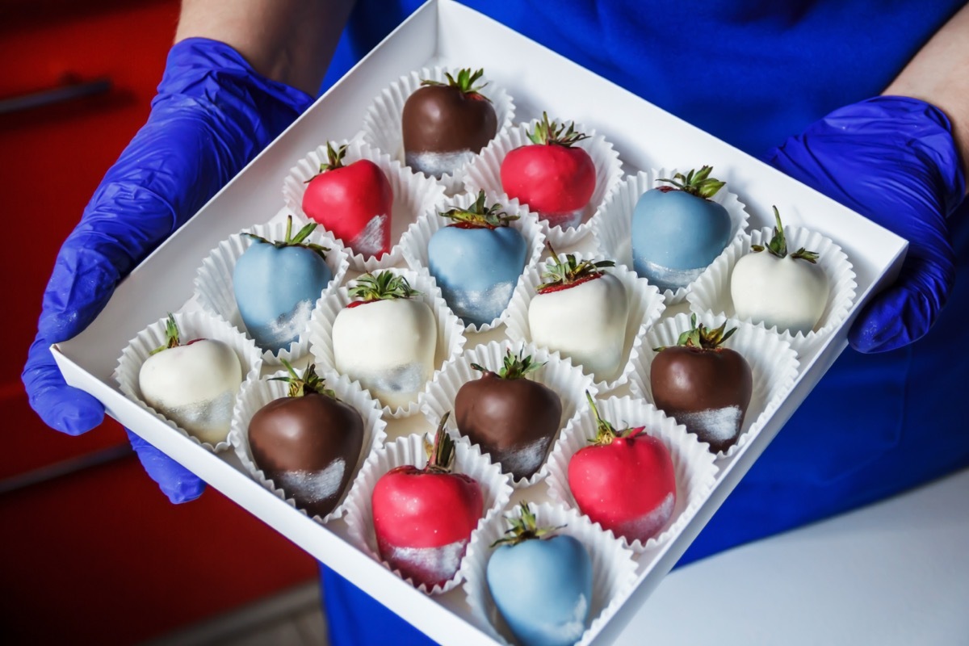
Estimate how far from the lens the blue latex glove near 150,209 is. Measure in mm. Leave out the unit.
Answer: 604
Work out how far the white fluted paper cup near 420,458 is from the camera's viewpoint. Measure in mm. Leave out the unit.
Answer: 548
How far would I have to move to get from the blue glazed strawberry near 280,286 to the blue latex glove near 150,209 in a straight line in mm? Leave out the unit.
Answer: 71
Depth of the red glazed strawberry near 425,515 from the viewer in mm? Leave out the unit.
Answer: 509
Depth to the blue glazed strawberry near 280,286, please. Measure in mm. Leave out the unit.
Answer: 575
I want to know how far the surface at 456,523 is from the camera. Measure in mm. Leave out the unit.
Answer: 513
Estimate the camera's range to the surface at 95,323. Measure in mm. Leave out the unit.
Answer: 567
